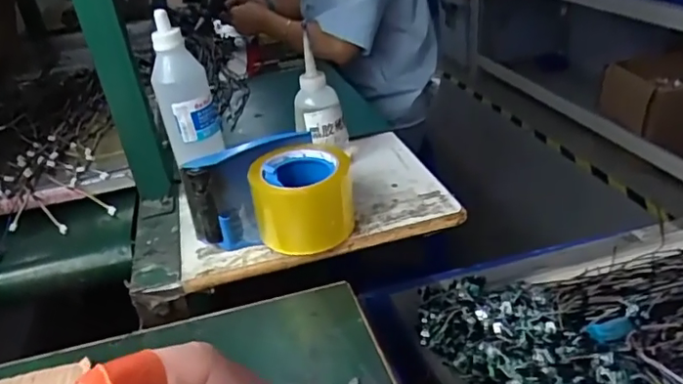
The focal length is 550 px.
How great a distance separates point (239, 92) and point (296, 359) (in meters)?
0.625

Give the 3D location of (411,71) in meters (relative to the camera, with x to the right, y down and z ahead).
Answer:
(0.158, -0.274, 1.262)

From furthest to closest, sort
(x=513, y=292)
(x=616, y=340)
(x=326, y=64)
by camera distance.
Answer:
(x=326, y=64) → (x=513, y=292) → (x=616, y=340)

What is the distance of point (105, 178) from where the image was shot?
2.214 feet

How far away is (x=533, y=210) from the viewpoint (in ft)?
6.972

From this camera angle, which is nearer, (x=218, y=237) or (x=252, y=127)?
(x=218, y=237)

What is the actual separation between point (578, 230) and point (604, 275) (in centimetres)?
134.2

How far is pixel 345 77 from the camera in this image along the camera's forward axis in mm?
1192

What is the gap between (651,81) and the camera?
7.523ft

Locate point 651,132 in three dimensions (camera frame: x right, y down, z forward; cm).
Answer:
(110.4, -21.4, 204.3)

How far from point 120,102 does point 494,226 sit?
170.9 centimetres

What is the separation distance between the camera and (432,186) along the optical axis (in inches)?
25.10

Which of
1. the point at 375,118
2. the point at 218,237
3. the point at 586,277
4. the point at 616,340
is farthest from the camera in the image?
the point at 375,118

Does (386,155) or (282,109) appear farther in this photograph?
(282,109)

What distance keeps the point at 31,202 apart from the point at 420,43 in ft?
2.925

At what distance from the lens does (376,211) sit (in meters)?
0.604

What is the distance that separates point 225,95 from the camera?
38.84 inches

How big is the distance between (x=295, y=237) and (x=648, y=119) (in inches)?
74.21

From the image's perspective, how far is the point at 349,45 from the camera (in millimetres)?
1063

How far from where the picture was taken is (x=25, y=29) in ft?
4.997

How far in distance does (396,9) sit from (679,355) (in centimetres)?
83.6

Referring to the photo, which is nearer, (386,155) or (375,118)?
(386,155)

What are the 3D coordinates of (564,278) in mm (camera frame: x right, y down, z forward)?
(322, 126, 820)
